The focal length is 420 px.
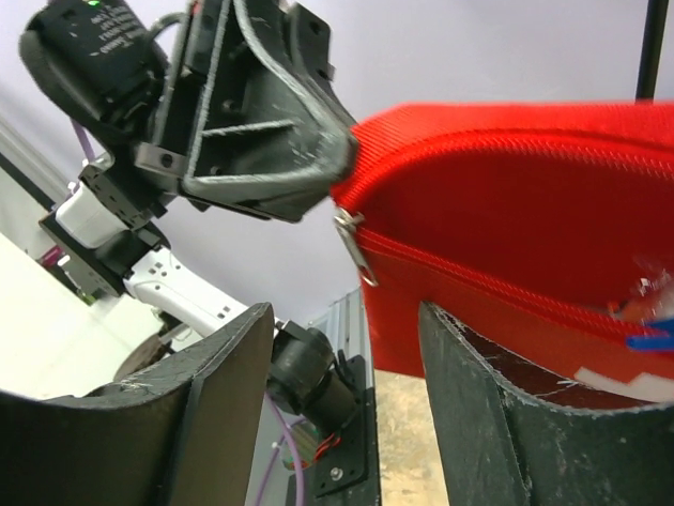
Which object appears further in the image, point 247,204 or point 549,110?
point 247,204

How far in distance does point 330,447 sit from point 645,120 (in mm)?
498

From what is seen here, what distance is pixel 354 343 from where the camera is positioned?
667mm

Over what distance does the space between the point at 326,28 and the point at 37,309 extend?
2.72m

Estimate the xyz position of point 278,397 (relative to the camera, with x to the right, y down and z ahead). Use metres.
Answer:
(-0.065, 0.161, 0.467)

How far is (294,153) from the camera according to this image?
147 mm

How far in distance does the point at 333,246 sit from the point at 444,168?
0.64 metres

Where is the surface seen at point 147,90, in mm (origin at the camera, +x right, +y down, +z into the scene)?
(-109, -93, 244)

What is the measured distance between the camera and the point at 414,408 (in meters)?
0.48

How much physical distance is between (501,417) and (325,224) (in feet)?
2.22

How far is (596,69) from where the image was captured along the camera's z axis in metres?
0.60

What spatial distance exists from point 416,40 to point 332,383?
48.7 cm

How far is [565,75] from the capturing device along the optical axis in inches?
23.97

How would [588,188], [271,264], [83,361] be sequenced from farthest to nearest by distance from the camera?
[83,361]
[271,264]
[588,188]

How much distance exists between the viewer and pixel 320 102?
0.14 meters

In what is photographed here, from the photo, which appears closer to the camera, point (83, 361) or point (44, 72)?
point (44, 72)

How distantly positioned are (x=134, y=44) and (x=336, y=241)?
53.8 centimetres

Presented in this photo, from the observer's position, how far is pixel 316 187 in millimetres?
143

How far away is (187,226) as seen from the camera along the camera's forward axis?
75.4 centimetres

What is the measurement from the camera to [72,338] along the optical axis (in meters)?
2.38

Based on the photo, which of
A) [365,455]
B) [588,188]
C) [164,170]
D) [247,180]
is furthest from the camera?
[365,455]

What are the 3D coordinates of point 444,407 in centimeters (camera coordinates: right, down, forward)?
(2.7, 3.9, 10.6)

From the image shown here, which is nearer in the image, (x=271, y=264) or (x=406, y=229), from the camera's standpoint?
(x=406, y=229)
